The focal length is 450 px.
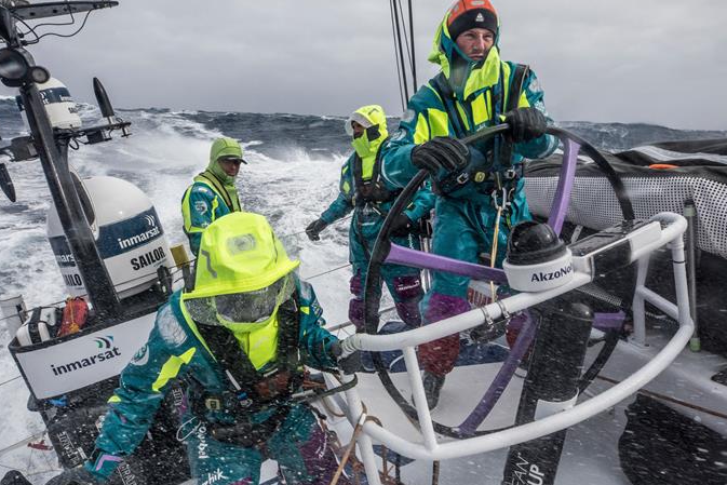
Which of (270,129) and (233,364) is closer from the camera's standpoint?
(233,364)

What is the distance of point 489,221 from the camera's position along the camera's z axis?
1916 millimetres

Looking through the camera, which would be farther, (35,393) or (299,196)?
(299,196)

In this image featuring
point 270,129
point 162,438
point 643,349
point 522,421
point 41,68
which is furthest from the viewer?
point 270,129

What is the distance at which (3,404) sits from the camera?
15.9 ft

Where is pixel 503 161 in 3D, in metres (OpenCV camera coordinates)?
(0.55, -0.32, 1.77)

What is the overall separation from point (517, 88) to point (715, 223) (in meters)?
0.93

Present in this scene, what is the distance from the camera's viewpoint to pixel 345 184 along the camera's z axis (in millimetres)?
3645

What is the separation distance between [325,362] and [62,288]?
6.20 m

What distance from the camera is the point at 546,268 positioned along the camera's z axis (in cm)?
101

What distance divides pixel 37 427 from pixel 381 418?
4.72 metres

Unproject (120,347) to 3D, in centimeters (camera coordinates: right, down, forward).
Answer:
(-155, 67, 285)

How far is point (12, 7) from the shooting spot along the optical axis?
3370 mm

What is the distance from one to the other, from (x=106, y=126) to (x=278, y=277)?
2.89 m

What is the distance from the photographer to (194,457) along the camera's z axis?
1816mm

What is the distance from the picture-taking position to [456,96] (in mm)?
1844

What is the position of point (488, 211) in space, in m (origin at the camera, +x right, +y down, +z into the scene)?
(0.53, -0.13, 1.91)

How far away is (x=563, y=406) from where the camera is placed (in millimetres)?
1131

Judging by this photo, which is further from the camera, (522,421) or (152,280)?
(152,280)

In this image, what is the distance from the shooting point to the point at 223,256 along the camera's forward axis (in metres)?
1.49

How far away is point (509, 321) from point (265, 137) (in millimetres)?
13398

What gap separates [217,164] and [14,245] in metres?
5.84

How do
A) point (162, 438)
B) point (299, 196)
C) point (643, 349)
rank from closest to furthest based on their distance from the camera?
1. point (643, 349)
2. point (162, 438)
3. point (299, 196)
